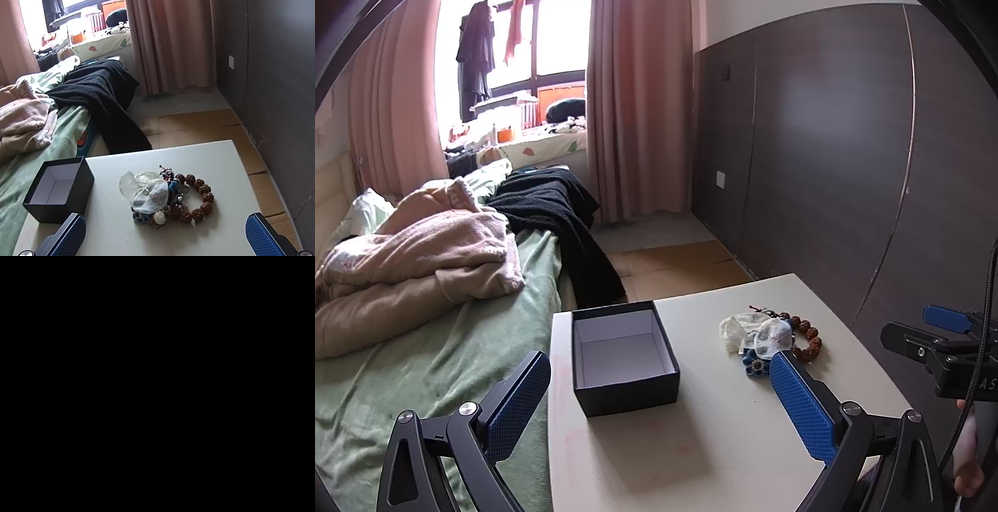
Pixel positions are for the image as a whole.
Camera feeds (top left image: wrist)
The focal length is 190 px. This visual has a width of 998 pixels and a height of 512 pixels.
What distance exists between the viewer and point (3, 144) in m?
0.452

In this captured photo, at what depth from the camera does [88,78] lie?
101.4 centimetres

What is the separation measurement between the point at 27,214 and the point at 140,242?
261 mm

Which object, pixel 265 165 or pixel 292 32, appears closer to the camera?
pixel 292 32

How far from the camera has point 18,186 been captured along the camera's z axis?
14.68 inches

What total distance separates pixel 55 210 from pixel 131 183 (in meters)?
0.133

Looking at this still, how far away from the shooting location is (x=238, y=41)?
101.9cm

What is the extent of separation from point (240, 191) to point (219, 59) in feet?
4.743

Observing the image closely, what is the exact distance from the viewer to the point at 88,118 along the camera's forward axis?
757 mm

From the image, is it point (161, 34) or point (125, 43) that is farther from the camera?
point (125, 43)

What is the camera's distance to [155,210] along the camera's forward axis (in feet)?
0.802

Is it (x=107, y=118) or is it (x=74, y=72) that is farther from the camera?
(x=74, y=72)

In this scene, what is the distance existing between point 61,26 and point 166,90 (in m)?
1.654

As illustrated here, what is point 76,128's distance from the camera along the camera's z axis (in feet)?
2.107

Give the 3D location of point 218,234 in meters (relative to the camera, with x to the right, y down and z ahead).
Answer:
(0.084, 0.144, 0.225)

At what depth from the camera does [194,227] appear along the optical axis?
24.3 centimetres

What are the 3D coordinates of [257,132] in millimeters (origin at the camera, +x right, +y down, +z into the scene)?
(544, 12, 946)
